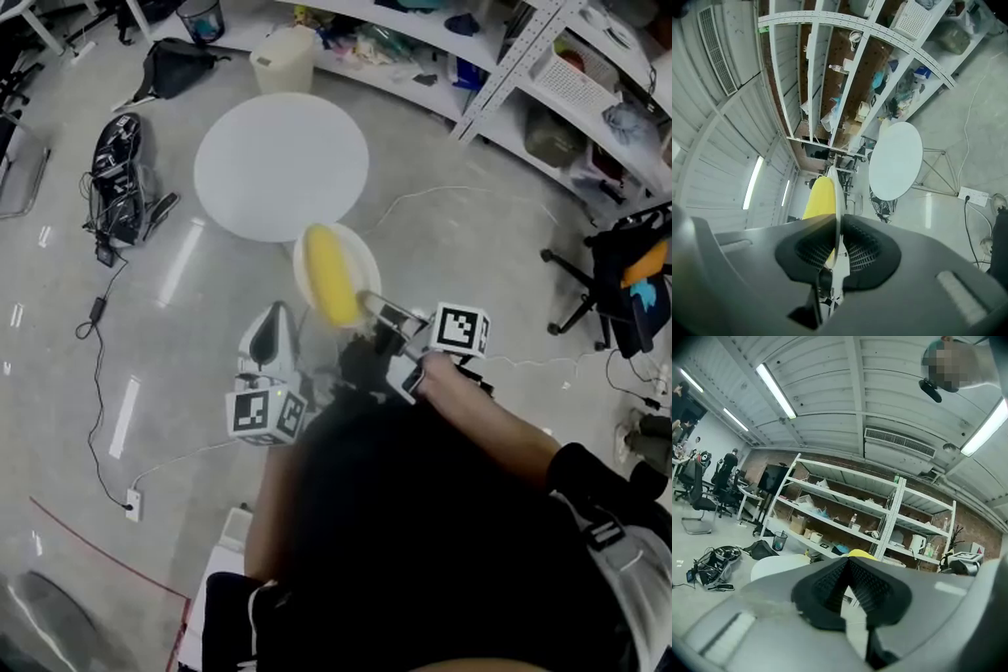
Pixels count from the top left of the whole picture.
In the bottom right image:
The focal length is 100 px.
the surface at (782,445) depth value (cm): 303
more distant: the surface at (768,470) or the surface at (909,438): surface at (768,470)
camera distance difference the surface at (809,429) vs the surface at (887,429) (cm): 72
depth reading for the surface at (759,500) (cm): 231
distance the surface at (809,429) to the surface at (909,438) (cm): 228
